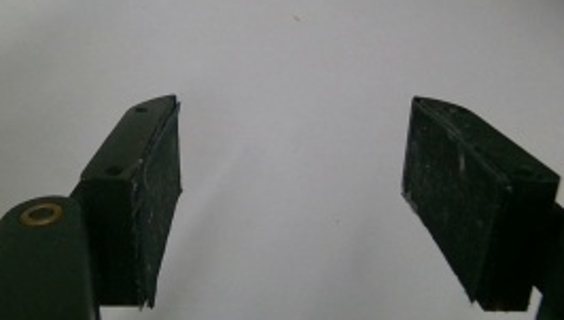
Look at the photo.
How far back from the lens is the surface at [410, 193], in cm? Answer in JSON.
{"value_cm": 11}
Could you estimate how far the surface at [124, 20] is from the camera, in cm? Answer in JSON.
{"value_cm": 19}
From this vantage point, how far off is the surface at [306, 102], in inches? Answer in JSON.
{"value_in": 8}
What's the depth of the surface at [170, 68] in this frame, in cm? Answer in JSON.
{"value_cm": 19}
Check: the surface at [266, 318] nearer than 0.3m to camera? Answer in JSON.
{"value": true}
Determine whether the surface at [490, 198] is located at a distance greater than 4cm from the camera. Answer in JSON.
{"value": true}
